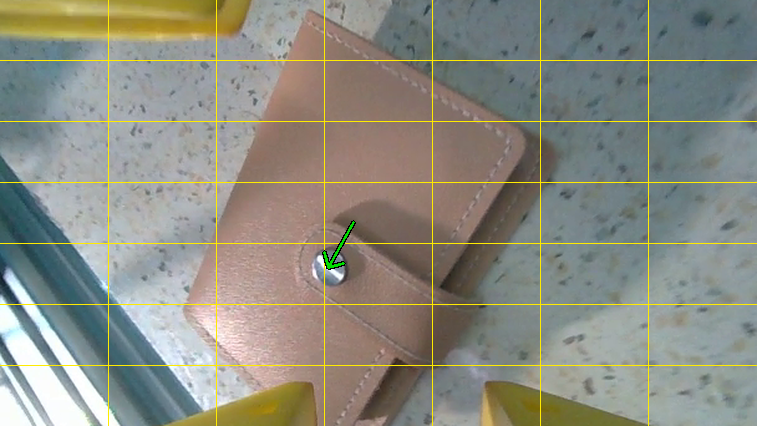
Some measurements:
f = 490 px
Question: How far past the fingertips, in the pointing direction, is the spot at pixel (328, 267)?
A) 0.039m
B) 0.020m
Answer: A)

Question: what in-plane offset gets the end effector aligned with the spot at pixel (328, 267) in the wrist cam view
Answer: left by 0.017m, then up by 0.007m

